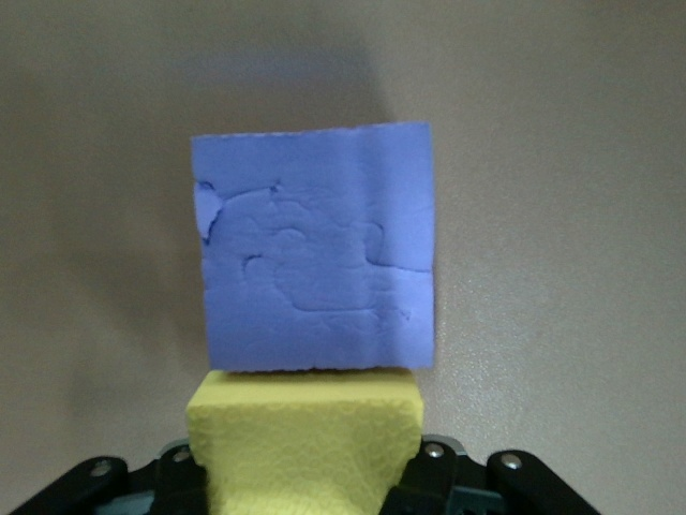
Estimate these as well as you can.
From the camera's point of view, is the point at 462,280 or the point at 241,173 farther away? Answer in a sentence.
Comparing how far the point at 241,173 and the point at 462,280 are from the camera, the farther is the point at 462,280.
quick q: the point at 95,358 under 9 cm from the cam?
no
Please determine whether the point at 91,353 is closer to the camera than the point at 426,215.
no
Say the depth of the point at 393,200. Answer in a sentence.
Relative to the camera, the point at 393,200 sits at a depth of 9.9 cm.
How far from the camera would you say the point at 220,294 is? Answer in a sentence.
Along the camera's viewing axis, the point at 220,294 is 10.5 cm out.
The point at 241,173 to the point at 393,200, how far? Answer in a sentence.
The Euclidean distance from the point at 241,173 to the point at 393,200 measures 3.7 cm.
